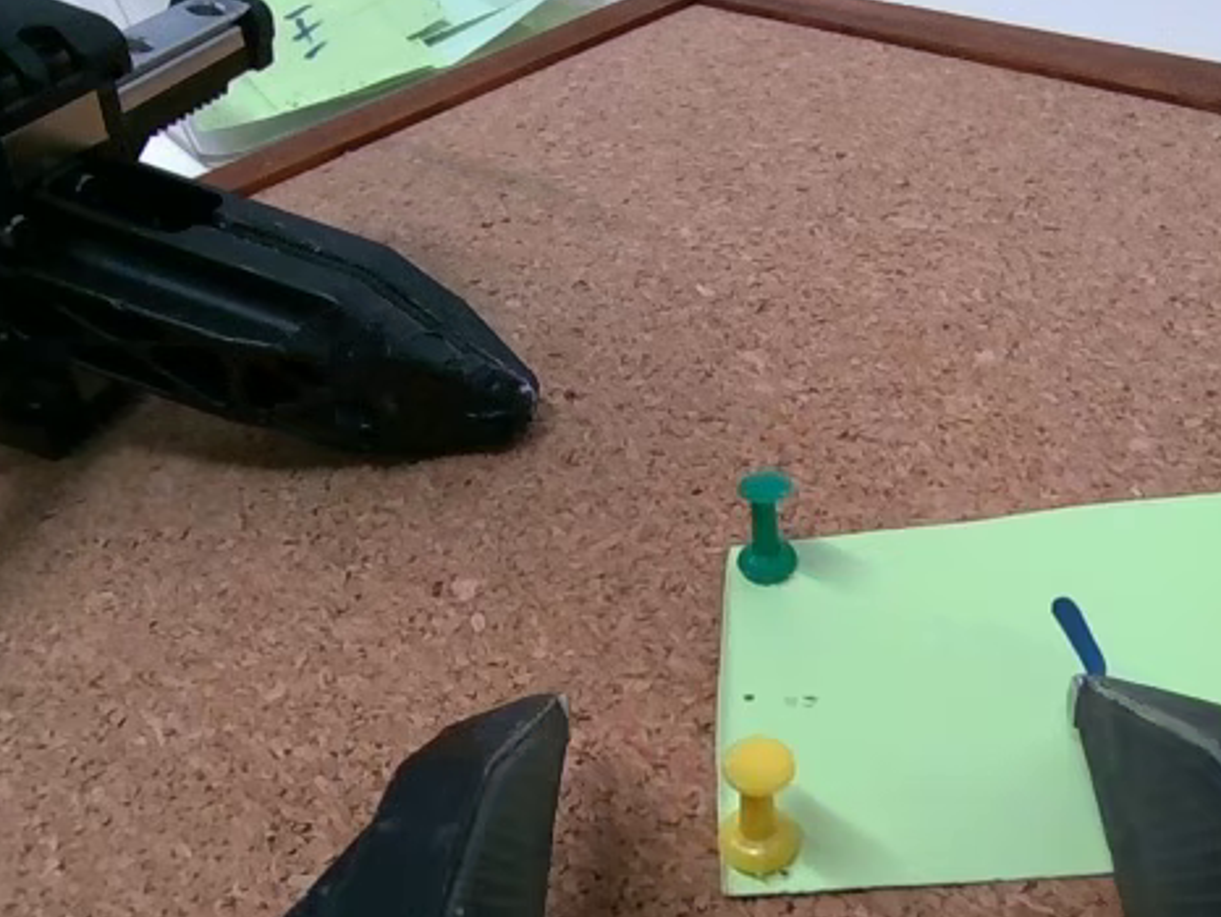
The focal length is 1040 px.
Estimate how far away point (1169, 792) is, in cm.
8.9
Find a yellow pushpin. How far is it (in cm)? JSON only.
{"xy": [763, 805], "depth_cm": 10.0}
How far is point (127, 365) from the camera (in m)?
0.155
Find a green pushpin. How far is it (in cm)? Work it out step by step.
Position in the image: (763, 525)
Opposite edges: (767, 470), (767, 585)
Span in pixels = 585 - 470 = 115 px
Real span: about 1.4 cm
Distance from the camera = focal length * real span / span in pixels = 1040 * 1.4 / 115 = 12.7 cm
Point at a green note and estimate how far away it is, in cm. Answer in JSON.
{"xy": [960, 692], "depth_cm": 11.5}
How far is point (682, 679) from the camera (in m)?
0.122
